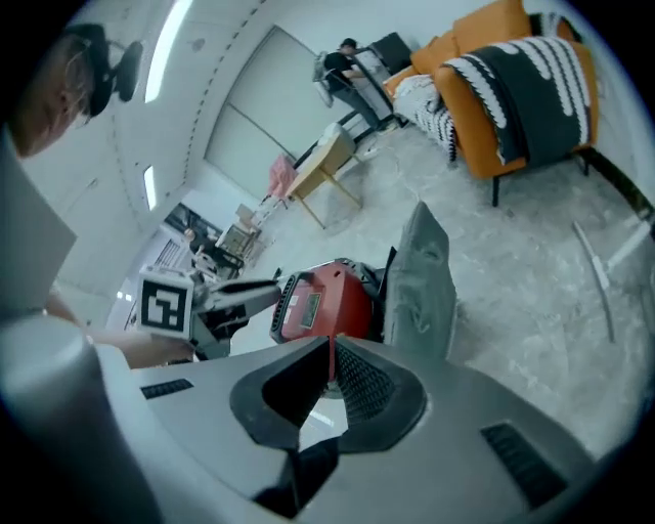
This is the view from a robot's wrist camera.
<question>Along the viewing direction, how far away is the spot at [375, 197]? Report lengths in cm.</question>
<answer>108.4 centimetres</answer>
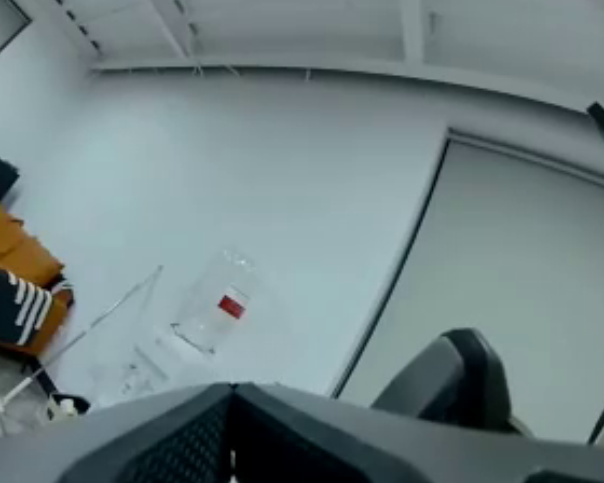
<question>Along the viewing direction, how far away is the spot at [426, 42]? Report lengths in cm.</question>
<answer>163.0 centimetres</answer>
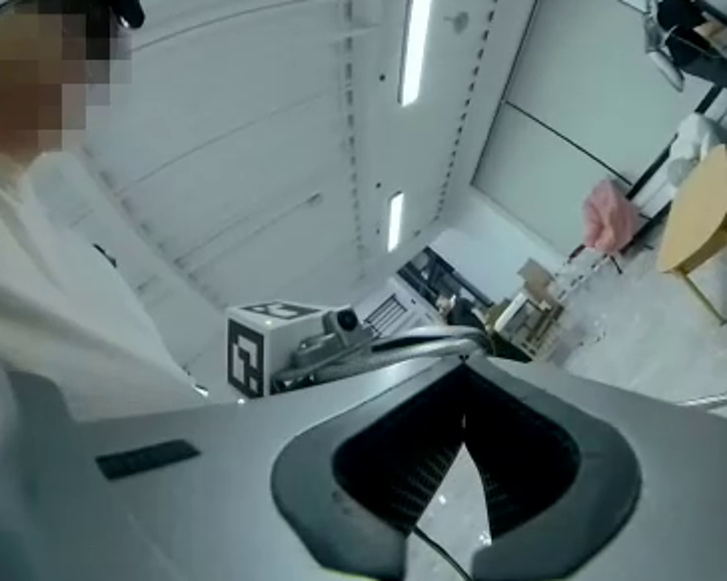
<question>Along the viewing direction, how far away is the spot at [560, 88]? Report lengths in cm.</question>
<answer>240.5 centimetres</answer>
